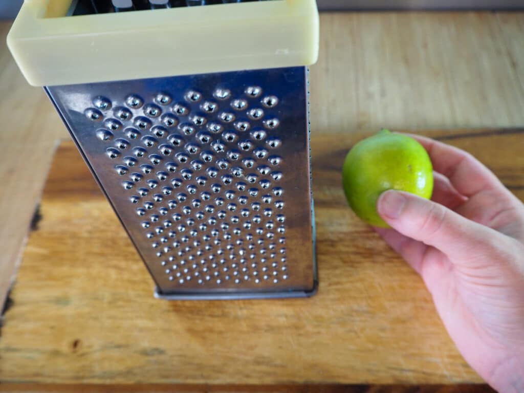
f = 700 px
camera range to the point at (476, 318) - 14 inches
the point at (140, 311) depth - 15 inches
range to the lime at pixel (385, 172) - 14 inches
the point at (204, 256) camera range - 14 inches
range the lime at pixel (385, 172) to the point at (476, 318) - 3 inches
